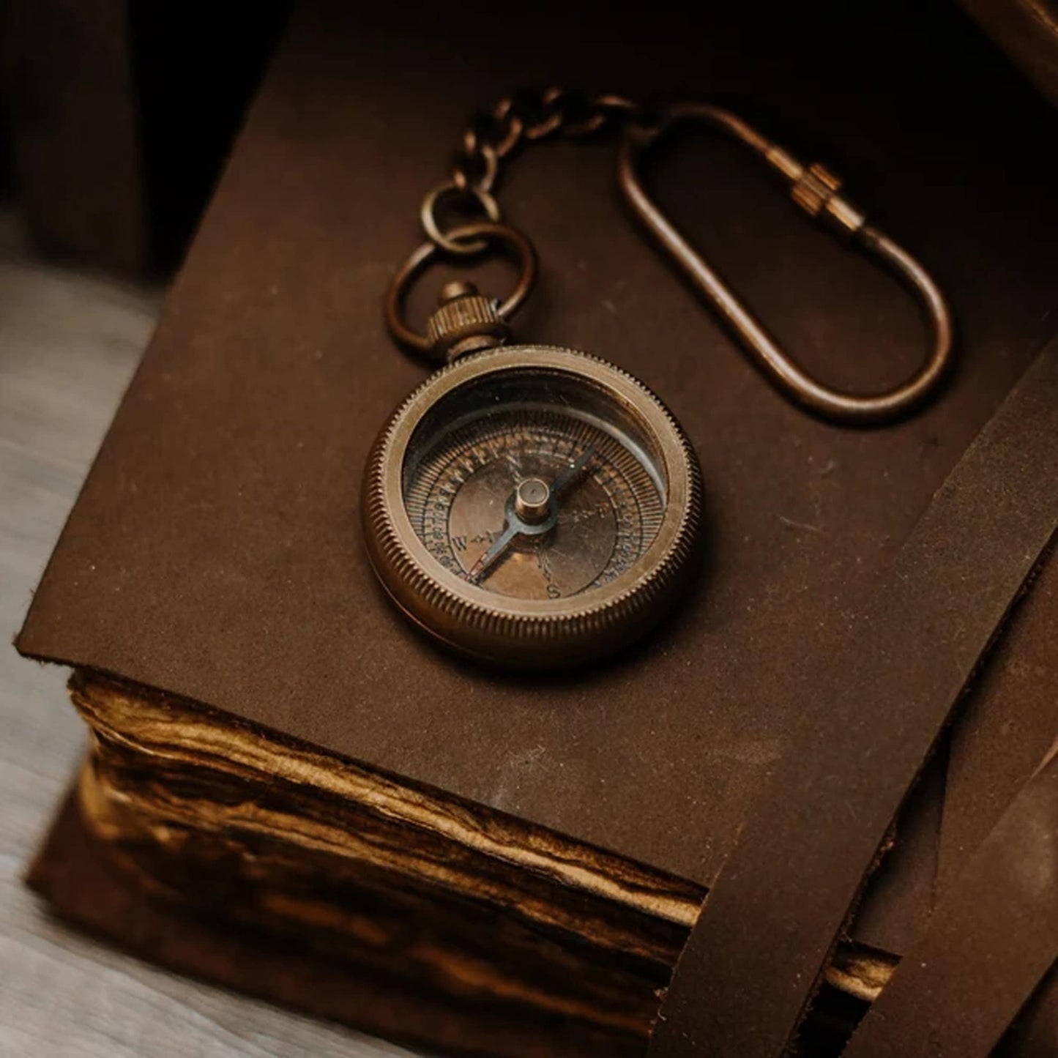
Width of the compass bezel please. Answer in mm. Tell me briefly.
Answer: The compass bezel is approximately 31 millimeters in width.
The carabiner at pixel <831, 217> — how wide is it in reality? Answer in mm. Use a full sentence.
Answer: The width across the carabiner at pixel <831, 217> works out to 17 millimeters.
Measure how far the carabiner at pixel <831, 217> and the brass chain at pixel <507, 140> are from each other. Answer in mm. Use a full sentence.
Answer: The direct distance between the carabiner at pixel <831, 217> and the brass chain at pixel <507, 140> works out to 35 millimeters.
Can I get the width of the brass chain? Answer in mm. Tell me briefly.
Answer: The brass chain measures 5 millimeters across.
